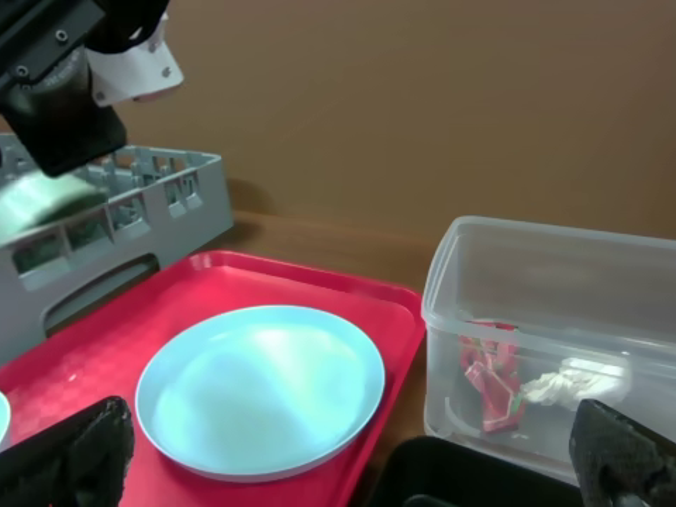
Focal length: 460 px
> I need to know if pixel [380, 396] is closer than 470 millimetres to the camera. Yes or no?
Yes.
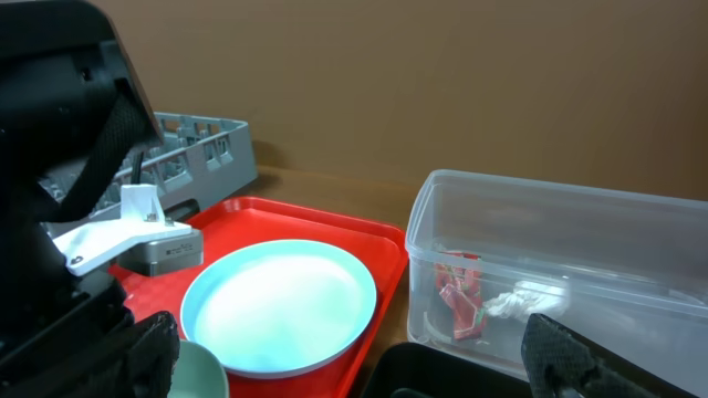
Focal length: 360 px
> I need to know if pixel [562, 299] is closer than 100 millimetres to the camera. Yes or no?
No.
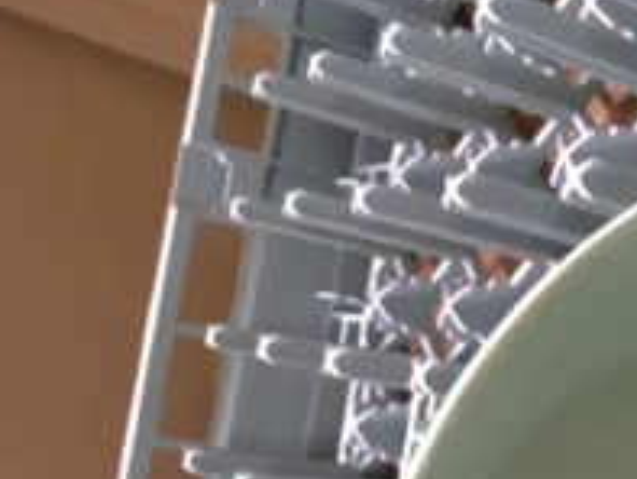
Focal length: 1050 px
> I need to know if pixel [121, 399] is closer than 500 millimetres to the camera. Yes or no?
No.
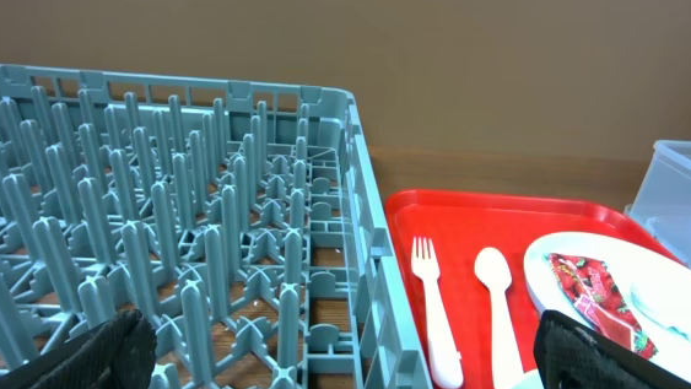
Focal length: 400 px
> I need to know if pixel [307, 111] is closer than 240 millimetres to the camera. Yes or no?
No.
